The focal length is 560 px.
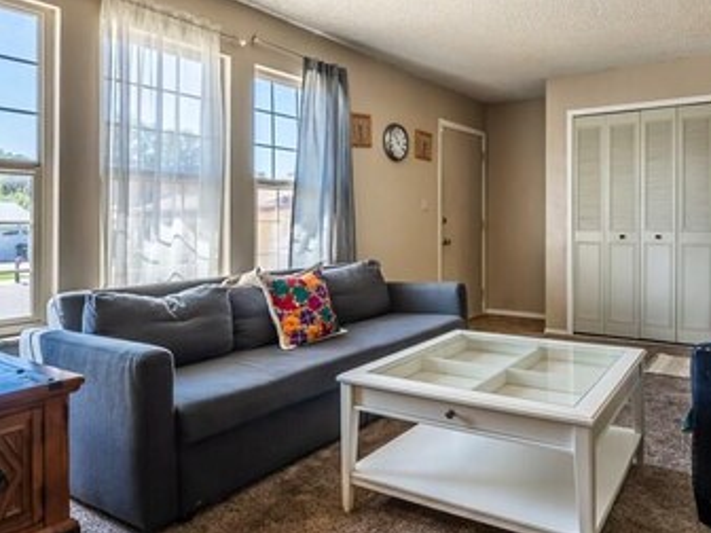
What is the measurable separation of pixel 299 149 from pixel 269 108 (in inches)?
12.7

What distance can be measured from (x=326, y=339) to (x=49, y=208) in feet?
4.63

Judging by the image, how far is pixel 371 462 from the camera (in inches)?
84.6

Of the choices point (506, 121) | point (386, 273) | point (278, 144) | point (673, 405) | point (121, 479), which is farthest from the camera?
point (506, 121)

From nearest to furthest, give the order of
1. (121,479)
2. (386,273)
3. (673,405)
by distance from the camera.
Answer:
(121,479) < (673,405) < (386,273)

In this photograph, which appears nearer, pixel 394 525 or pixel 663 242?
pixel 394 525

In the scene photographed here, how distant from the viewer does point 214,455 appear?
2213 mm

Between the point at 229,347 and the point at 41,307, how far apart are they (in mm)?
825

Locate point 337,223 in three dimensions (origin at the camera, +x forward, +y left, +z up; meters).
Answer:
(4.03, 0.10, 0.32)

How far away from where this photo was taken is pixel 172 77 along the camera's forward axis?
3040mm

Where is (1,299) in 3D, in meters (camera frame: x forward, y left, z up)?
(2.66, 1.47, -0.12)

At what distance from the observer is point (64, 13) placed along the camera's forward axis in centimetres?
269

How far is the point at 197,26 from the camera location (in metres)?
3.13

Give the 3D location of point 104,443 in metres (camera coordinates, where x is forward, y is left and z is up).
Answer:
(2.13, 0.83, -0.58)

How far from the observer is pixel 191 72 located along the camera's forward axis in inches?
123

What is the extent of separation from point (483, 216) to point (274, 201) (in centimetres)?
295

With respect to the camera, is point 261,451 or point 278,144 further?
point 278,144

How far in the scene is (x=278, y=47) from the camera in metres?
3.65

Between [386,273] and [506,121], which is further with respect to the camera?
[506,121]

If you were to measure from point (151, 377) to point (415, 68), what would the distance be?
363 centimetres

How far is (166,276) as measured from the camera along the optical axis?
3111mm

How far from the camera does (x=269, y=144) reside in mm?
3764

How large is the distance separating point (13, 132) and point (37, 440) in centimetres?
144
